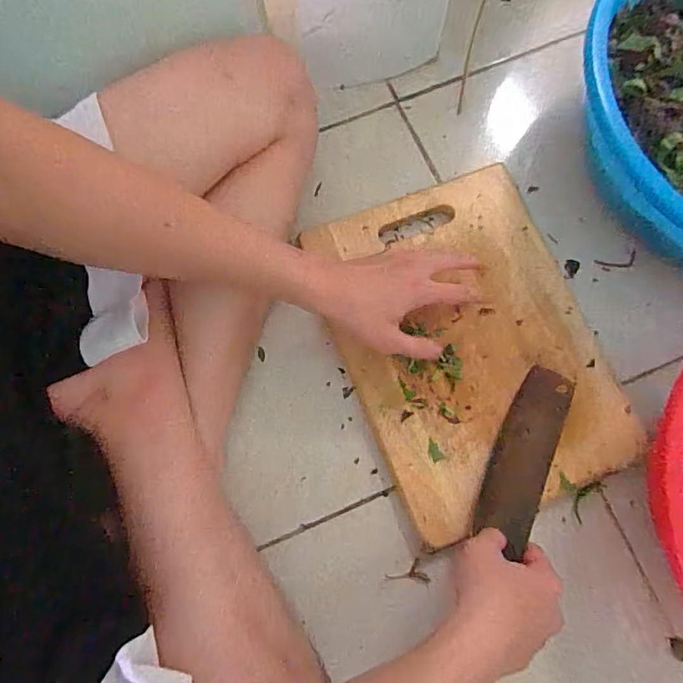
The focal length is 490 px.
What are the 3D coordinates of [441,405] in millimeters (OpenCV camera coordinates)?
(98, 63, 487)

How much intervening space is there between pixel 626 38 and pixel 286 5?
34.5 cm

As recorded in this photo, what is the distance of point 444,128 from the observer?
584 millimetres

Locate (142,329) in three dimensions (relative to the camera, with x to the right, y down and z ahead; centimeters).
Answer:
(-16.0, -0.9, 39.7)

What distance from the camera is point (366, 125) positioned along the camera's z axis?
1.922ft

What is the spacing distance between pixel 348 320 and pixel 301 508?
7.72 inches

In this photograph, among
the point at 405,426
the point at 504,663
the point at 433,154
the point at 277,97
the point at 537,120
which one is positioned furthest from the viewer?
the point at 537,120

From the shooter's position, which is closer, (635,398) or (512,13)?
(635,398)

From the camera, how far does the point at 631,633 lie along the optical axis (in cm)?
46.0

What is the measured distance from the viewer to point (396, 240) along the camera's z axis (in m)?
0.541

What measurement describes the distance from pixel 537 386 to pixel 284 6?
0.445 meters

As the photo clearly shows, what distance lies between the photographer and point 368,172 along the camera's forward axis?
0.572m

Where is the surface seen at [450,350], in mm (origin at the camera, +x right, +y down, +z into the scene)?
(110, 9, 499)

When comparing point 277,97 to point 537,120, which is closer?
point 277,97

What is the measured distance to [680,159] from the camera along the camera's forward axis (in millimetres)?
459

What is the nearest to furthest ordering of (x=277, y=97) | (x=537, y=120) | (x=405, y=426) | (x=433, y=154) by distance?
1. (x=277, y=97)
2. (x=405, y=426)
3. (x=433, y=154)
4. (x=537, y=120)

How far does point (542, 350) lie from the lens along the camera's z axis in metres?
0.503

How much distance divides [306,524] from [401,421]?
0.447 feet

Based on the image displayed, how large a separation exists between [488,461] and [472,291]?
0.165m

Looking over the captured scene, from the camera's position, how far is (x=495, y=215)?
1.740 feet

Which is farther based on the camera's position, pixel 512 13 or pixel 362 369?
pixel 512 13

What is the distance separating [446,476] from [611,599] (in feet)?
0.635

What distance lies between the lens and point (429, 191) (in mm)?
544
